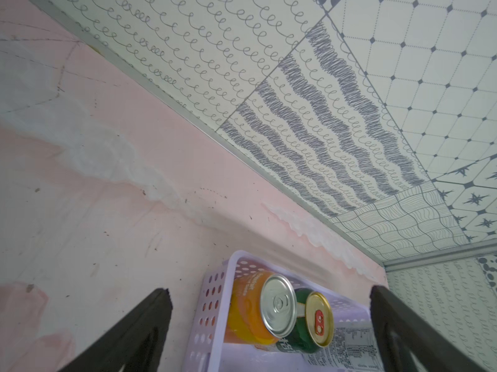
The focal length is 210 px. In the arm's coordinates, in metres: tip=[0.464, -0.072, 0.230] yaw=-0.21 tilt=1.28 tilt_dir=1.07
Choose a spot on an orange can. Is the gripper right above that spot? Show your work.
Orange can: at (249, 308)
Going straight down, the gripper lands at: (129, 336)
Gap right in the image ≈ 0.074 m
Gap up in the image ≈ 0.019 m
Image right, in the arm's axes = (cos(yaw), sin(yaw)) = (cos(-0.21), sin(-0.21)) = (0.978, -0.208)
Image up, in the arm's axes = (-sin(yaw), cos(yaw)) = (0.208, 0.978)
Move = gap right · image right + gap up · image up = 0.074 · (0.978, -0.208) + 0.019 · (0.208, 0.978) = (0.076, 0.003) m
Target = tip + move = (0.464, -0.072) + (0.076, 0.003) = (0.540, -0.069) m
Distance to move = √(0.076² + 0.003²) = 0.076 m
Lined up (within 0.02 m)? 0.076 ≥ 0.02, so no
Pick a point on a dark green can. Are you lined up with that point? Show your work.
Dark green can: at (301, 328)
Going straight down, the gripper lands at: (129, 336)
Gap right in the image ≈ 0.144 m
Gap up in the image ≈ 0.008 m
Image right, in the arm's axes = (cos(yaw), sin(yaw)) = (cos(-0.21), sin(-0.21)) = (0.978, -0.208)
Image up, in the arm's axes = (-sin(yaw), cos(yaw)) = (0.208, 0.978)
Move = gap right · image right + gap up · image up = 0.144 · (0.978, -0.208) + 0.008 · (0.208, 0.978) = (0.142, -0.022) m
Target = tip + move = (0.464, -0.072) + (0.142, -0.022) = (0.606, -0.094) m
Distance to move = √(0.142² + (-0.022)²) = 0.144 m
Lined up (within 0.02 m)? 0.144 ≥ 0.02, so no
